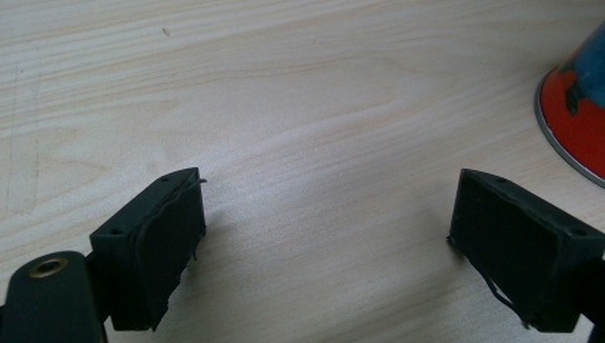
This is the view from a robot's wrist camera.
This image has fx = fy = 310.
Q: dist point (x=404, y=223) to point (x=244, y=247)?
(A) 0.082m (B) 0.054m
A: (B)
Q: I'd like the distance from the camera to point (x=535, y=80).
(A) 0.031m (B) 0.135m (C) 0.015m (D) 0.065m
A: (B)
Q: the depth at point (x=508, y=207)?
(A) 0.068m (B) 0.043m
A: (A)
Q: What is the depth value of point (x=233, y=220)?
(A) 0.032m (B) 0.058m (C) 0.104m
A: (C)
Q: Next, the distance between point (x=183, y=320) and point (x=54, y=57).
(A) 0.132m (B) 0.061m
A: (A)
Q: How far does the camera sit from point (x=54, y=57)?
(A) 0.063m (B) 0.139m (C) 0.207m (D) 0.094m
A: (B)
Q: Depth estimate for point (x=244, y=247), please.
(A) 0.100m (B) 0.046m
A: (A)
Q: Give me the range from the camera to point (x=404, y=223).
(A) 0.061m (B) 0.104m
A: (B)
